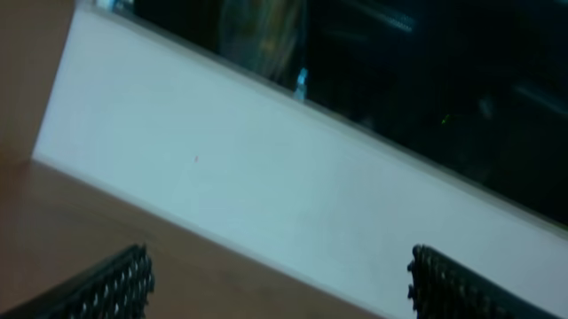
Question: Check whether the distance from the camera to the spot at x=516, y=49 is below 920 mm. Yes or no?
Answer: Yes.

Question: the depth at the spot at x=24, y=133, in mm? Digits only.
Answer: 580

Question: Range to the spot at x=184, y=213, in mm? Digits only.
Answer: 671

